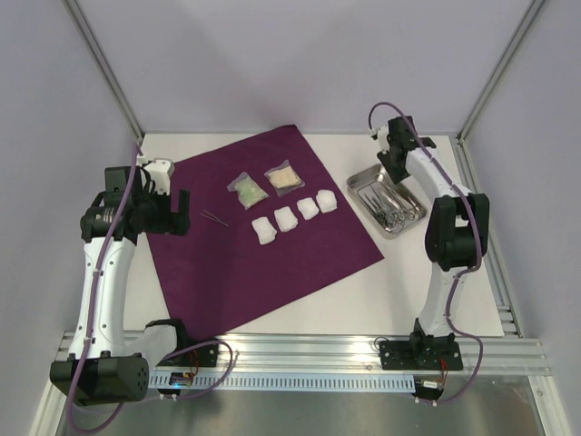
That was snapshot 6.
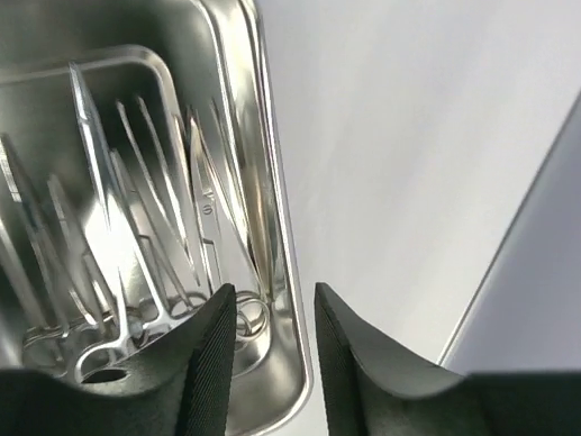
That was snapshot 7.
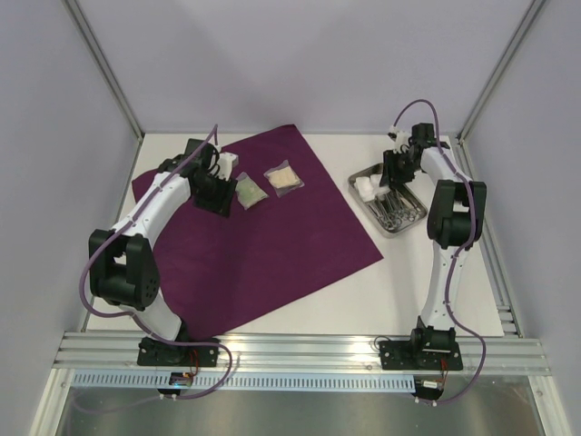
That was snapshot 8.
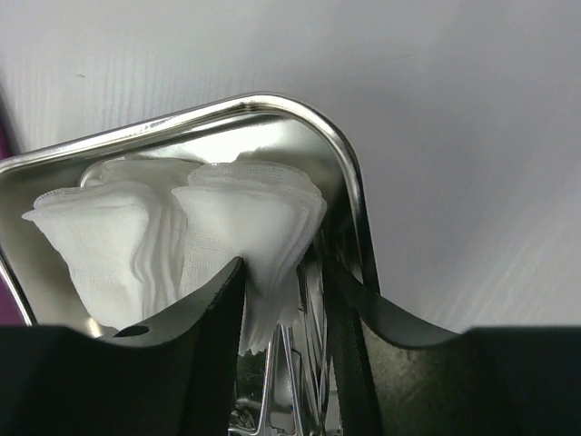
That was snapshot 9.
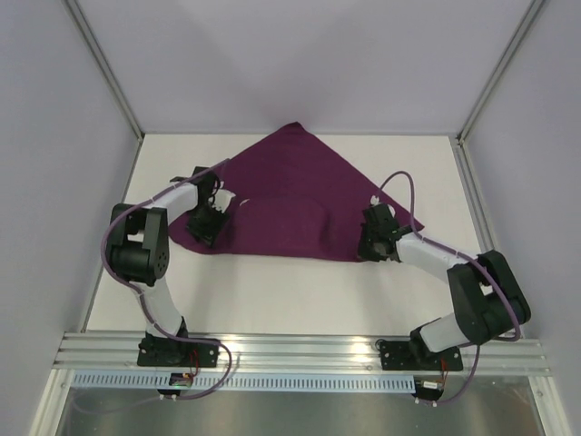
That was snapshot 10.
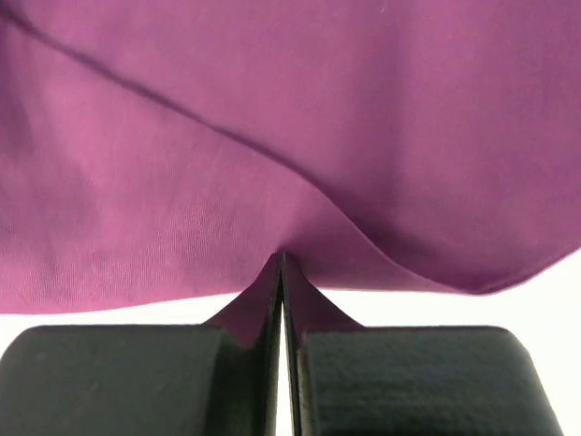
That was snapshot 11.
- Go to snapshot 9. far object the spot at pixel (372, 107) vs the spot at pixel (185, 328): The spot at pixel (372, 107)
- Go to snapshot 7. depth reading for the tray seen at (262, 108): 19.5 cm
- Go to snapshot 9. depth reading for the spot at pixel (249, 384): 18.0 cm
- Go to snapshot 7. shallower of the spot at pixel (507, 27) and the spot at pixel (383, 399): The spot at pixel (383, 399)
